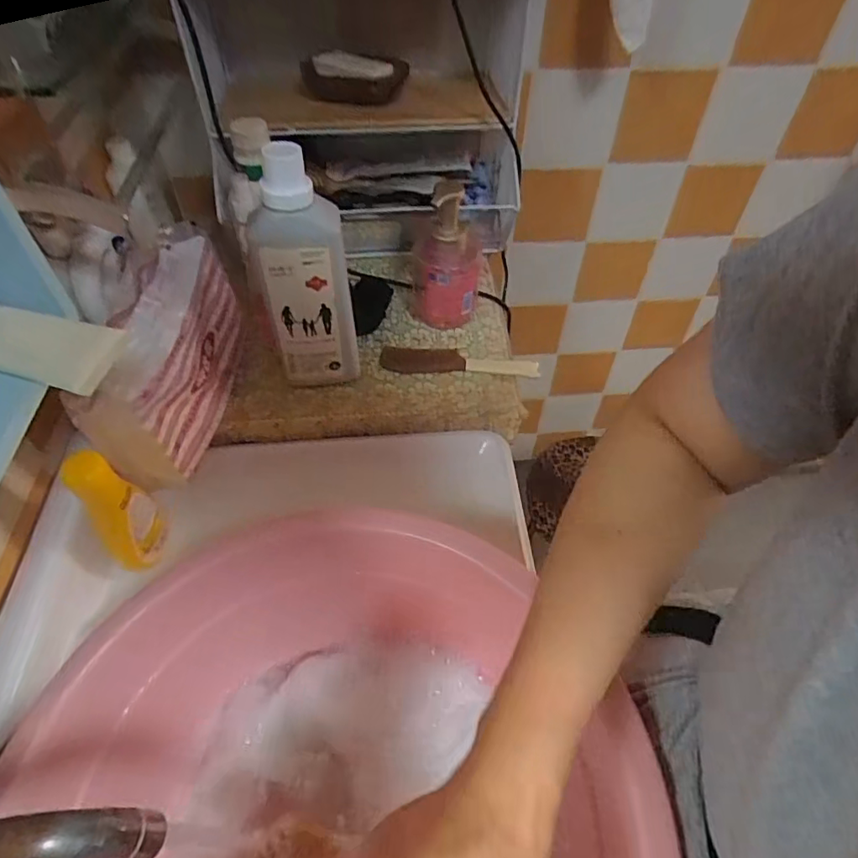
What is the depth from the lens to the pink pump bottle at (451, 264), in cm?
69.0
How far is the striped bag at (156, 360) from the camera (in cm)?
60.1
